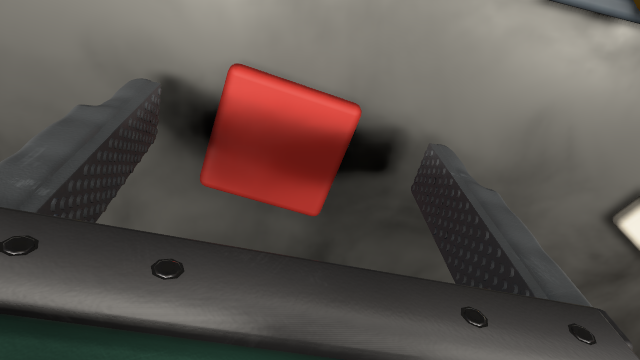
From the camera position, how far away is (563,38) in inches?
7.49

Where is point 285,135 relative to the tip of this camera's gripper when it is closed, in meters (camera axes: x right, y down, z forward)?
(-0.005, -0.003, 0.010)

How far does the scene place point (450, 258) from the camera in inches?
5.88

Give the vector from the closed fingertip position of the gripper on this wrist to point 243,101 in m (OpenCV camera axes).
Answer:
(-0.022, -0.017, 0.002)

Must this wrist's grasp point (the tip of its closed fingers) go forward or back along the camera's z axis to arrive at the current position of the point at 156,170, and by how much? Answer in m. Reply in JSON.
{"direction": "forward", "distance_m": 0.026}

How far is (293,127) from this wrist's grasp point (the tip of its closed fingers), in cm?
1.1

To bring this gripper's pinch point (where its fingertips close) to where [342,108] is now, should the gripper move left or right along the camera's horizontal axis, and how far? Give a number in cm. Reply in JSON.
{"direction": "right", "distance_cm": 2.0}

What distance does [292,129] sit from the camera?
7.62 inches

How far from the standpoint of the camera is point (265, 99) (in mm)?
187

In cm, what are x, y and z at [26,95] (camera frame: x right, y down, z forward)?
(-12.6, -3.6, 19.1)

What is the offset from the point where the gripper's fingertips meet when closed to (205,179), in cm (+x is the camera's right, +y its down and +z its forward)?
(-4.2, 1.6, 1.9)

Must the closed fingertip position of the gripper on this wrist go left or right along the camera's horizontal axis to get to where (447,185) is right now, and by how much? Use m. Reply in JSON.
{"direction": "right", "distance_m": 0.057}

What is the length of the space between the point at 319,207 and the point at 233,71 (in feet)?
0.24

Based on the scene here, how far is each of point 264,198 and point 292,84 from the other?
0.06m

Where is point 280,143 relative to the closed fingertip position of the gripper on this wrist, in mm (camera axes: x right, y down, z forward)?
(-7, 0, 12)

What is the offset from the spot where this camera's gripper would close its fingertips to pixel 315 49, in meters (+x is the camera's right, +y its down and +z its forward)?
(0.008, -0.039, 0.003)

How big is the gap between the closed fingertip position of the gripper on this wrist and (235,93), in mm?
32

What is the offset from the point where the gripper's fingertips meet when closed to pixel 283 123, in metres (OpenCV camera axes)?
(-0.005, -0.008, 0.007)

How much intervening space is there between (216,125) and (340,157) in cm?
5.7

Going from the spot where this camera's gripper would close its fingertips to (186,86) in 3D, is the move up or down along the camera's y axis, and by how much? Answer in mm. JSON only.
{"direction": "up", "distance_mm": 24}
